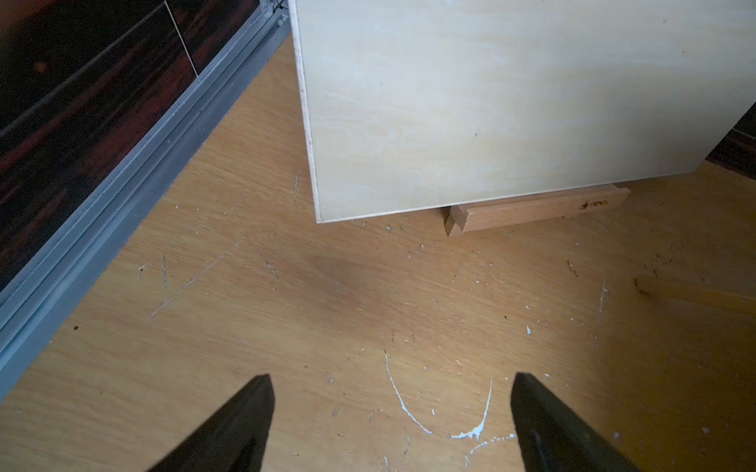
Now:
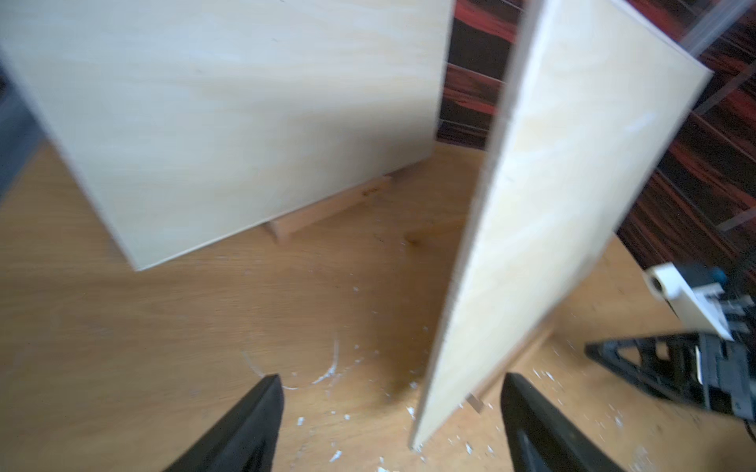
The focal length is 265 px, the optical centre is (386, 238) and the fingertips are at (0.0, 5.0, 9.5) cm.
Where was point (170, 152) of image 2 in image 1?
[399, 86]
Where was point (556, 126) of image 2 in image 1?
out of view
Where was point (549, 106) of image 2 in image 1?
out of view
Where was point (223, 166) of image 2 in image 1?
[445, 122]
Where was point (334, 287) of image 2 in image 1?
[502, 316]
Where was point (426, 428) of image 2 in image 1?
out of view
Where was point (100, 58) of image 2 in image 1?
out of view
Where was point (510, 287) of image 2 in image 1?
out of view
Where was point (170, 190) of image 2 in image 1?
[378, 139]
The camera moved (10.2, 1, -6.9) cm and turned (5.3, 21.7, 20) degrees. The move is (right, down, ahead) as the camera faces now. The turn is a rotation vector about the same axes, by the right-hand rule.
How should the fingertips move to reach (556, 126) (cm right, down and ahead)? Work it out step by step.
Match in image 1: out of view, so can't triangulate
Depth by eye: about 11.9 cm
Right of the camera: about 7.6 cm
Down from the camera: about -4.7 cm
Offset = (right, down, depth) - fingertips = (7.6, -4.7, 11.9) - (0.0, 5.0, 9.5) = (7.6, -9.7, 2.4) cm
Would the fingertips close on that exact spot? no
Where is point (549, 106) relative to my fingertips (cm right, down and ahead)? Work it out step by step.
Match in image 1: out of view, so can't triangulate
Depth by eye: about 10.8 cm
Right of the camera: about 6.6 cm
Down from the camera: about -5.1 cm
Offset = (right, down, depth) - fingertips = (6.6, -5.1, 10.8) - (0.0, 5.0, 9.5) = (6.6, -10.1, 1.3) cm
Would the fingertips close on that exact spot? no
